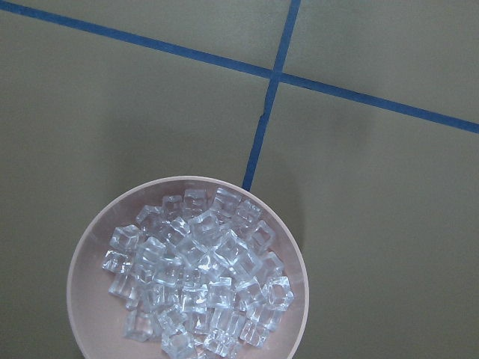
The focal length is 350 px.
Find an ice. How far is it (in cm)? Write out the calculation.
Position in the image: (117, 262)
Edge pixels: (105, 258), (131, 267)
Span in the image = sqrt((131 - 105)^2 + (267 - 258)^2) = 28 px
Real span: about 2.6 cm
Depth = focal length * real span / span in the image = 350 * 2.6 / 28 = 32.5 cm
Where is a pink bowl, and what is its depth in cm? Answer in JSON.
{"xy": [97, 313], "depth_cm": 32.2}
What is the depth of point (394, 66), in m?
0.38
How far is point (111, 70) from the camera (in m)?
0.38
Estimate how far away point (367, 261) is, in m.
0.38
